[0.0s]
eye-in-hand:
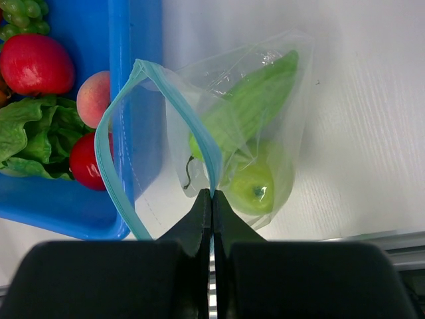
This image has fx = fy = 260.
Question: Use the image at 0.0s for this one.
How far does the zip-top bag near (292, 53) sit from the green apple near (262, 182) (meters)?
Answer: 0.141 m

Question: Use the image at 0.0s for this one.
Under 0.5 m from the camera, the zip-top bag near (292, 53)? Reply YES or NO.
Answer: YES

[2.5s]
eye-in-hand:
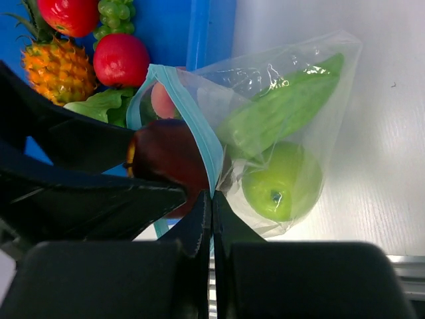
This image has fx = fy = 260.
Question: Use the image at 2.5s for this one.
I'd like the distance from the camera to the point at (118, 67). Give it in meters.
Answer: 0.349 m

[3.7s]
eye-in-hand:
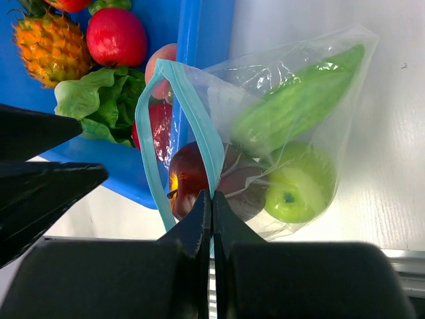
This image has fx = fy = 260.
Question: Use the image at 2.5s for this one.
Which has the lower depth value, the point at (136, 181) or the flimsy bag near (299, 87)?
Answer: the point at (136, 181)

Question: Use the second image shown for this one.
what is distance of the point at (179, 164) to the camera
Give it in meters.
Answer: 0.170 m

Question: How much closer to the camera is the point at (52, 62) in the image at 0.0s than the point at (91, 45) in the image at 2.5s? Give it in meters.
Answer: 0.113 m

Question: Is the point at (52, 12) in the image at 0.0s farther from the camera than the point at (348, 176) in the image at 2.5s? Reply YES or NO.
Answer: YES

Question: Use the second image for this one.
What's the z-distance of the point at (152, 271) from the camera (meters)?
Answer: 0.032 m

